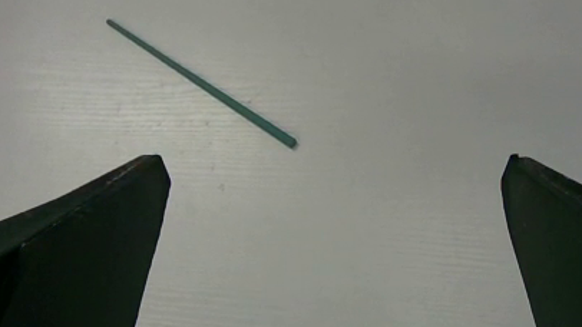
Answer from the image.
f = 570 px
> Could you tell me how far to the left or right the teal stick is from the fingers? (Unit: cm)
left by 3.2 cm
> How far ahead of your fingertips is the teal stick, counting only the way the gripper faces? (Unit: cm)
16.5 cm
